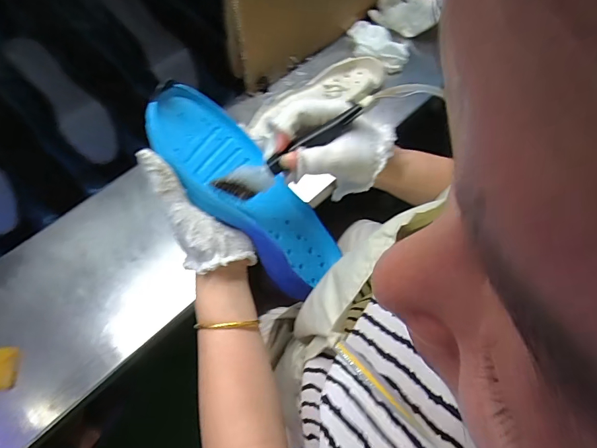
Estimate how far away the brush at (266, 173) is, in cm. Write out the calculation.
Edges: (212, 186), (371, 99)
Physical size across the line of sight ≈ 16.6 cm
Apparent size = √((371 - 212)² + (186 - 99)²) = 181 px
Focal length ≈ 390 px
Distance = focal length × physical size / apparent size = 390 × 16.6 / 181 = 35.8 cm
